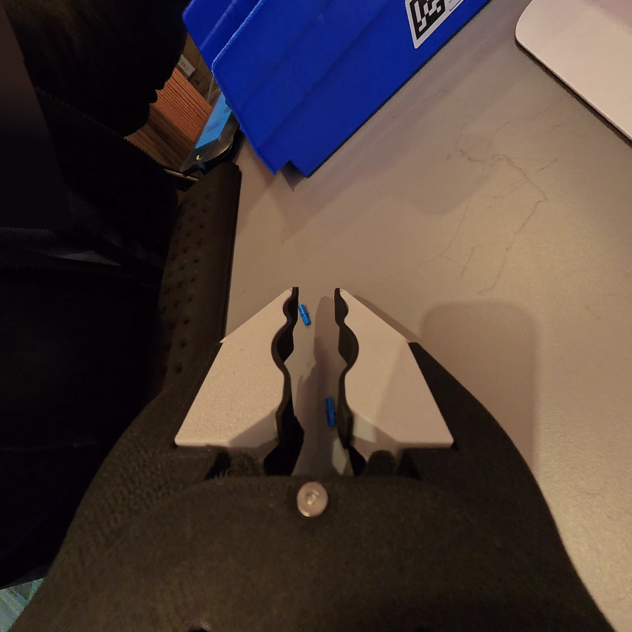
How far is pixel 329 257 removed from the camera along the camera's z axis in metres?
0.199

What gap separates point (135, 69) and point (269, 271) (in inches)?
13.26

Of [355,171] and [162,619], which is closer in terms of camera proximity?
[162,619]

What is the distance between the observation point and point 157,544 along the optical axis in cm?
4.4

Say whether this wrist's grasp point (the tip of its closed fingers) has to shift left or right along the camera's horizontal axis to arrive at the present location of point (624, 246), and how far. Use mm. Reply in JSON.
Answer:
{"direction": "right", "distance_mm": 128}

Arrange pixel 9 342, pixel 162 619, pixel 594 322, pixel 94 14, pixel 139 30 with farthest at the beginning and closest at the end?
pixel 139 30, pixel 94 14, pixel 9 342, pixel 594 322, pixel 162 619

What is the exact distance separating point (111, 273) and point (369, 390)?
0.275 metres

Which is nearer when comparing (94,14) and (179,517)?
(179,517)

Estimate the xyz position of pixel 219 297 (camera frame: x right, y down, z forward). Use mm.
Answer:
(-89, -17, 244)

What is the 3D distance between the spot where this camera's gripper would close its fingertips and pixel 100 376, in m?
0.204

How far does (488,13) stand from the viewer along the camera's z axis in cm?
18.7

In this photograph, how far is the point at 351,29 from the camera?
0.550 feet

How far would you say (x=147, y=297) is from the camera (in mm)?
279

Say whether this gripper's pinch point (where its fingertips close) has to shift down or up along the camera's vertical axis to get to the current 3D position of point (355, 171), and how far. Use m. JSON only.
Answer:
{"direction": "up", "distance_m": 0.101}

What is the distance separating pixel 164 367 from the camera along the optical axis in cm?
23.6

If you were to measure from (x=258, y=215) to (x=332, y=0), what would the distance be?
15.7 cm

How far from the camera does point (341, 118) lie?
21.1 cm

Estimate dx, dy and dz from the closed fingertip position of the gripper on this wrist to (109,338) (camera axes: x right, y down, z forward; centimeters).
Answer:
(-18.1, 3.4, 8.0)

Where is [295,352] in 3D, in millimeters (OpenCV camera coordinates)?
(-15, 26, 189)

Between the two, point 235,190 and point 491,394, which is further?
point 235,190

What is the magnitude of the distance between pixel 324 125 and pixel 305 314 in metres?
0.152

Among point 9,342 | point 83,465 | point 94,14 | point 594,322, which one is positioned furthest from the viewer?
point 94,14

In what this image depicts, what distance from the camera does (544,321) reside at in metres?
0.118

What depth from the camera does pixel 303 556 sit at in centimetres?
4.3

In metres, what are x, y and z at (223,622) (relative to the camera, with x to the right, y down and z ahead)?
(-0.013, 0.042, 0.037)

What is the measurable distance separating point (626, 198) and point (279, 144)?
0.206 meters

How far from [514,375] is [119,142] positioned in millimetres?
390
